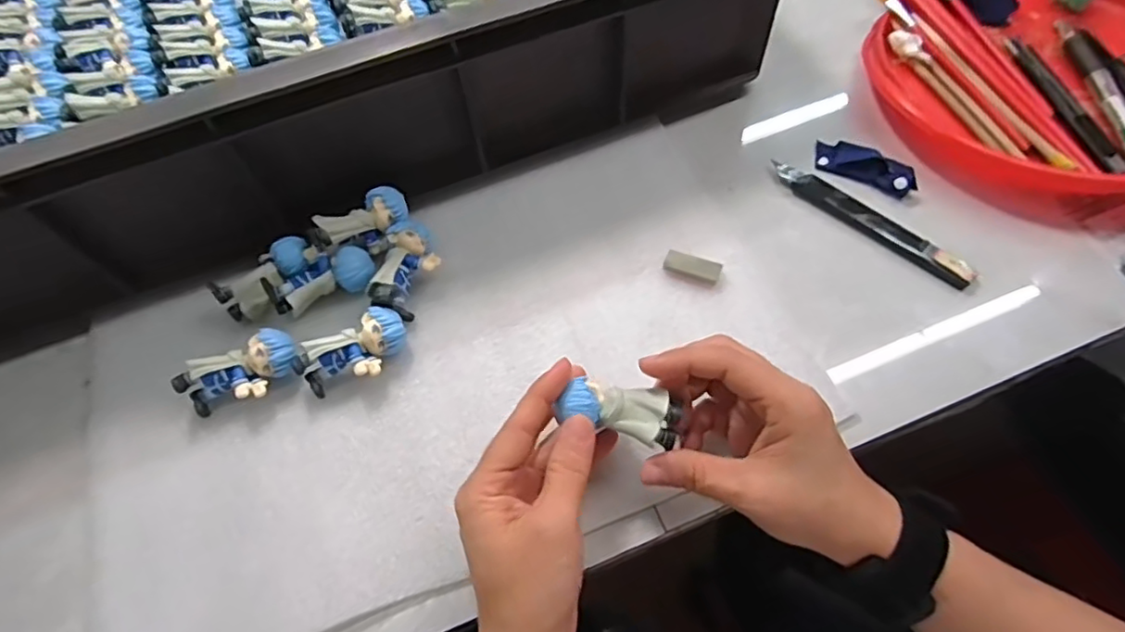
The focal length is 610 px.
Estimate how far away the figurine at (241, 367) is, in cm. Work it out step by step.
Endpoints: (177, 393), (295, 343)
Actual span ≈ 7.4 cm
Span in the image = √((295 − 177)² + (393 − 343)²) = 128 px
Depth = focal length × actual span / span in the image = 610 × 7.4 / 128 = 35.3 cm
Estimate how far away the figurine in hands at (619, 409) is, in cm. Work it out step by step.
Endpoints: (556, 400), (680, 433)
Actual span ≈ 6.2 cm
Span in the image = √((680 − 556)² + (433 − 400)²) = 128 px
Depth = focal length × actual span / span in the image = 610 × 6.2 / 128 = 29.5 cm
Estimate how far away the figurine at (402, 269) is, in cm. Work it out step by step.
Endpoints: (415, 220), (375, 305)
Actual span ≈ 5.9 cm
Span in the image = √((415 − 375)² + (305 − 220)²) = 94 px
Depth = focal length × actual span / span in the image = 610 × 5.9 / 94 = 38.3 cm
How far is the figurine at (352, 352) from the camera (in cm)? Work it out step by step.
Endpoints: (303, 376), (405, 323)
Actual span ≈ 6.6 cm
Span in the image = √((405 − 303)² + (376 − 323)²) = 115 px
Depth = focal length × actual span / span in the image = 610 × 6.6 / 115 = 35.0 cm
